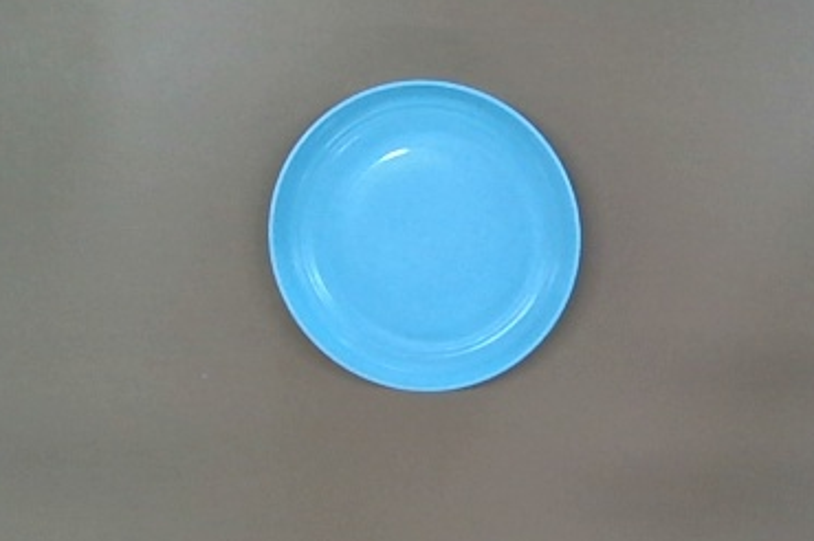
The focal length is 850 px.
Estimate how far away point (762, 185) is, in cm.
56.0
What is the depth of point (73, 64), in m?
0.537
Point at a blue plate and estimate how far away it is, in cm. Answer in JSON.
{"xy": [423, 218], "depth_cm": 55.7}
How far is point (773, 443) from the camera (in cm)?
60.0
